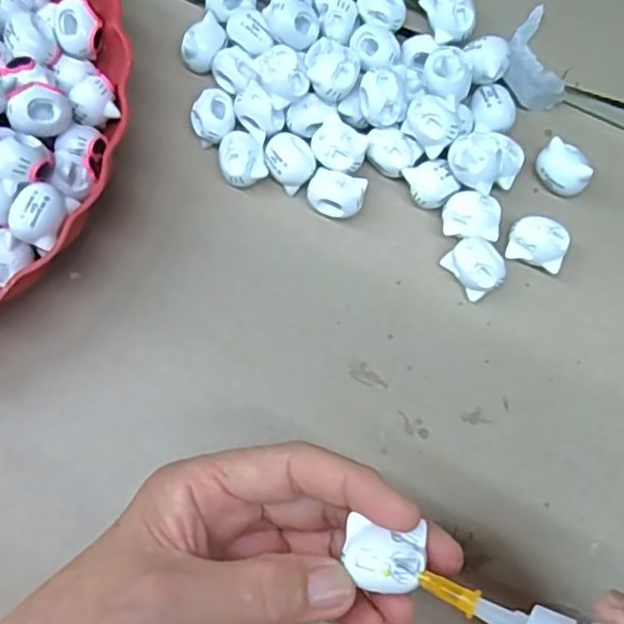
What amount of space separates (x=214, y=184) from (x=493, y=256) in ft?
0.451

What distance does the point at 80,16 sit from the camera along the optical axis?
313mm

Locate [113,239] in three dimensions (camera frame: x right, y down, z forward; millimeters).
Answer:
(-95, -35, 319)

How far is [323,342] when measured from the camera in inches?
11.81

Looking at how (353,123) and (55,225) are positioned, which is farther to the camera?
(353,123)

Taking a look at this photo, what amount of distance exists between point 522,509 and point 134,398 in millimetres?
174

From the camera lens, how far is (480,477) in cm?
28.3

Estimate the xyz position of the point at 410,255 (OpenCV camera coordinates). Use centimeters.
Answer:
(4.7, -2.7, 31.3)

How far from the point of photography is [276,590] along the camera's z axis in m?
0.191

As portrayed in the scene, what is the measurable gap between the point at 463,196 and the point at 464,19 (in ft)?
0.287

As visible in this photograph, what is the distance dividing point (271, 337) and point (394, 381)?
0.193 ft

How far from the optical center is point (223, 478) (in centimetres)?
21.7

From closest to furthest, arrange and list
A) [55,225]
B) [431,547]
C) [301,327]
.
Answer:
[431,547] → [55,225] → [301,327]

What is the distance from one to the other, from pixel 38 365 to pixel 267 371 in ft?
0.340

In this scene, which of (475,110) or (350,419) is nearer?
(350,419)

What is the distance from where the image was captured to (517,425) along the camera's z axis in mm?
289

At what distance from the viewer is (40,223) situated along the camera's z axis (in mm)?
269

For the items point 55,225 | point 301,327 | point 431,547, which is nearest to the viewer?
point 431,547

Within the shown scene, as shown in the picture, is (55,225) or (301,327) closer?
(55,225)

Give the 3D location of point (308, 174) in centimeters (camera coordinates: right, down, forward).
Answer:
(-0.1, -6.5, 31.1)

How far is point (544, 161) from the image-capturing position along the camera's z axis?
1.029ft

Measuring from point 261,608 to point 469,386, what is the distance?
0.145 meters

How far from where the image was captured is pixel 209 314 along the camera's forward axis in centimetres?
30.7
